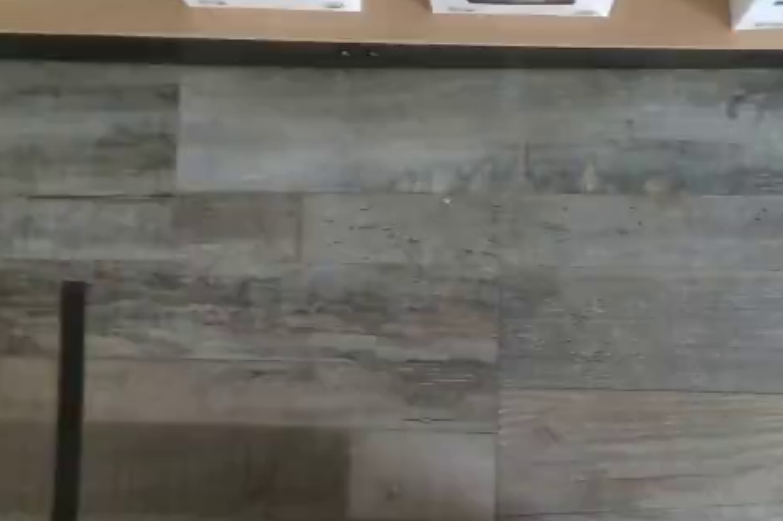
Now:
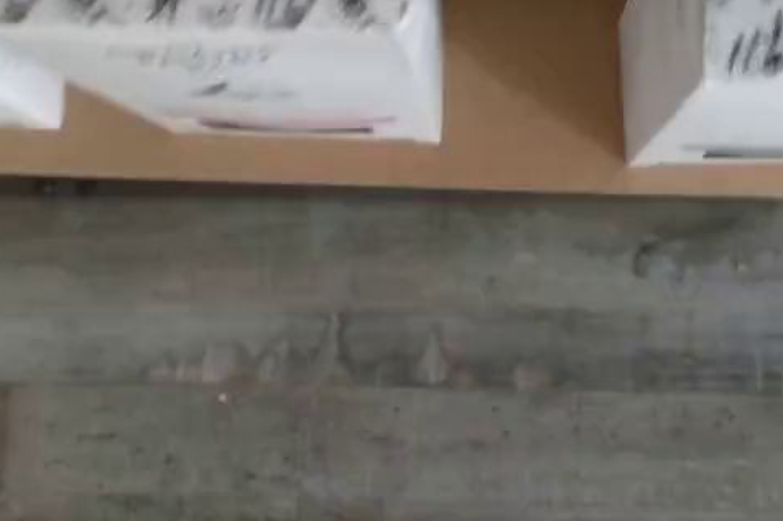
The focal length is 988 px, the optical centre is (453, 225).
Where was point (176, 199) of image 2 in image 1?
[412, 69]
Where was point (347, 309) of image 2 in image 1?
[530, 142]
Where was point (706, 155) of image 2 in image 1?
out of view
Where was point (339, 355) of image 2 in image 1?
[525, 173]
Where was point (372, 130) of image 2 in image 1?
[575, 1]
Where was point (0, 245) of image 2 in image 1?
[294, 101]
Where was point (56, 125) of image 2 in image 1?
[358, 9]
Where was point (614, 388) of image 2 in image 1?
[714, 192]
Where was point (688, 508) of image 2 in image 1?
[766, 270]
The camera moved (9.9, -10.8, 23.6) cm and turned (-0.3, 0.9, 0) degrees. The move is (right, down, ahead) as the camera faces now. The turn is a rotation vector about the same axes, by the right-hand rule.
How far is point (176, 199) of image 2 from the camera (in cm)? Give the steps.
In image 1: (412, 69)
Lens distortion: small
With the camera's turn undone = (412, 69) rotated by (0.3, -0.9, 0) degrees = (396, 64)
Shift in x = 396 - 176 = 220 px
Pixels from centre = 396 - 453 = -57 px
Depth = (focal length × move right - pixels from centre × move ahead) / shift = (988 × 9.9 - (-57) × 23.6) / 220 = (9781.2 - (-1345.2)) / 220 = 11126.4 / 220 = 50.6 cm
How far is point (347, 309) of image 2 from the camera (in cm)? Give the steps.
In image 1: (530, 142)
Lens distortion: small
With the camera's turn undone = (530, 142) rotated by (0.3, -0.9, 0) degrees = (514, 137)
Shift in y = 137 - 309 = -172 px
Pixels from centre = 137 - 225 = -88 px
Depth = (focal length × move down - pixels from centre × move ahead) / shift = (988 × (-10.8) - (-88) × 23.6) / (-172) = (-10670.4 - (-2076.8)) / (-172) = -8593.6 / (-172) = 50.0 cm
